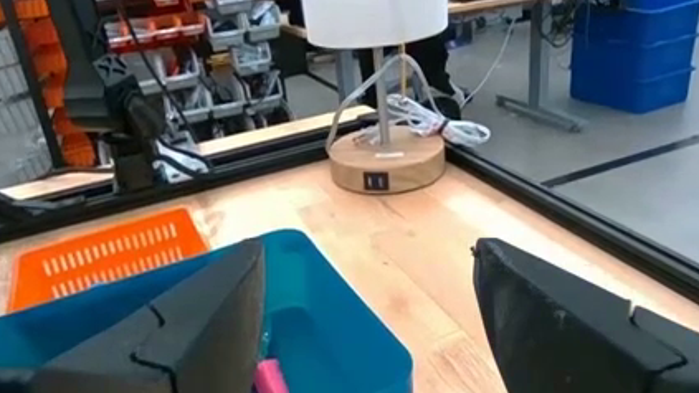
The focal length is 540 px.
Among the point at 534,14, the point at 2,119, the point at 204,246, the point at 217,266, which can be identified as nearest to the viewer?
the point at 217,266

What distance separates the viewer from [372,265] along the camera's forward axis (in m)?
0.49

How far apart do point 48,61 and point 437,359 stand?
8.057 feet

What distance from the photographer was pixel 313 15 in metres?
0.56

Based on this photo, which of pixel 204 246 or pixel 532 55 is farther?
pixel 532 55

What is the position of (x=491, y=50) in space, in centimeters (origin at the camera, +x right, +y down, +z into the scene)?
(121.3, -125.9, 457.8)

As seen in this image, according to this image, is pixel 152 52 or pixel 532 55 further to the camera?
pixel 532 55

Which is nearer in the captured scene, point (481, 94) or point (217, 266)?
point (217, 266)

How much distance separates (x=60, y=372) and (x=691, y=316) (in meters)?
0.45

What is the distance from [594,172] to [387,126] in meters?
2.17

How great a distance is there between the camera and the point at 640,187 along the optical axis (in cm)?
236.2

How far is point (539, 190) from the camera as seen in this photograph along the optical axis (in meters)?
0.56

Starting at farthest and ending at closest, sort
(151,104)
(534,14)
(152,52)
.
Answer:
(534,14), (152,52), (151,104)

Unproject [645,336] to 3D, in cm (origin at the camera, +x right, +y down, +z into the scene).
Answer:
(3.6, 1.7, 6.8)

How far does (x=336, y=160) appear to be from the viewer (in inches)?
25.20

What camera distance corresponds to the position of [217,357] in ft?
0.24

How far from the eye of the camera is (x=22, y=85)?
7.608ft

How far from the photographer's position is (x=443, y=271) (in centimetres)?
47.5

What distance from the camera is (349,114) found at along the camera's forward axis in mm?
799

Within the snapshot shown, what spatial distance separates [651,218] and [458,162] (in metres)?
1.80

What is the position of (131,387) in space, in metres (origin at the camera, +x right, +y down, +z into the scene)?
(-0.020, 0.017, 0.048)

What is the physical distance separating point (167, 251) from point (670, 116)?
3266 millimetres

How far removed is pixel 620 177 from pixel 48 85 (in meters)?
2.62
